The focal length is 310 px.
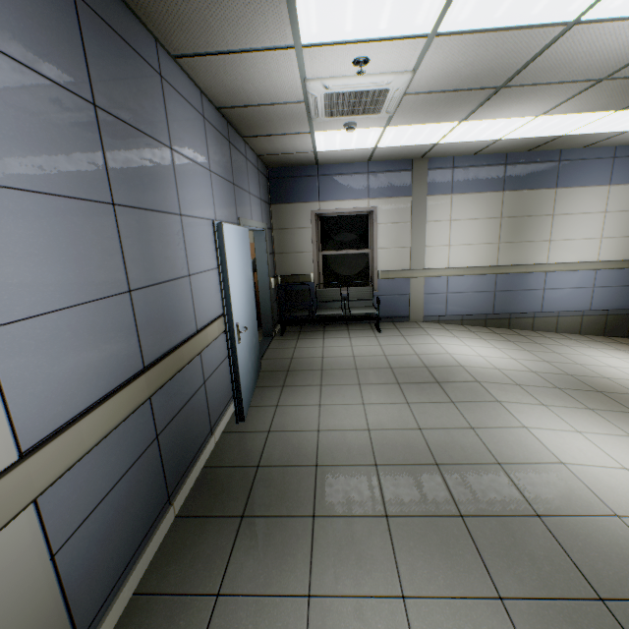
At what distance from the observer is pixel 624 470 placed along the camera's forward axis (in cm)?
252

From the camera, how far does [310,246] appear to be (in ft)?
21.8

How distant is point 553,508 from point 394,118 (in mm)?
4248

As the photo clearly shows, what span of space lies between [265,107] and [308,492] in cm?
380

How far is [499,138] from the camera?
5.04 meters

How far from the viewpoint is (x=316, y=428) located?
3195mm

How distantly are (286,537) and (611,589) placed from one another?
5.86 ft

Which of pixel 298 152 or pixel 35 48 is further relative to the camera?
pixel 298 152

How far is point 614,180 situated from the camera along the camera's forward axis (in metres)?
6.09

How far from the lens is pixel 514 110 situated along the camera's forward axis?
153 inches

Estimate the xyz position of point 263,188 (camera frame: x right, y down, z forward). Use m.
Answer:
(-0.95, -2.36, 5.89)

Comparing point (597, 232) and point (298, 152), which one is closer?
point (298, 152)

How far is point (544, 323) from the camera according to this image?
6789 millimetres

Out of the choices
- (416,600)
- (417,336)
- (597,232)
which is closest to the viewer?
(416,600)

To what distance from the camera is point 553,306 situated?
22.0 ft

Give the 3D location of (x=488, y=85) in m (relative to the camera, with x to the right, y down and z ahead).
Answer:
(1.77, -2.32, 3.20)

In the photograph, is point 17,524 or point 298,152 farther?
point 298,152

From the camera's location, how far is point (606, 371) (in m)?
4.71

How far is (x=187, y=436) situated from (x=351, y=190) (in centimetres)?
548

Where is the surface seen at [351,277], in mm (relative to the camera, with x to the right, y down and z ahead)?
(807, -807, 6887)

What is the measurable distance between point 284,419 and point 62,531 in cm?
218

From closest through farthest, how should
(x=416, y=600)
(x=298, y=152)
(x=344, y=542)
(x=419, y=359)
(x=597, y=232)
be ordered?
(x=416, y=600) → (x=344, y=542) → (x=419, y=359) → (x=298, y=152) → (x=597, y=232)

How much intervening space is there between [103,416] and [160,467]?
78cm
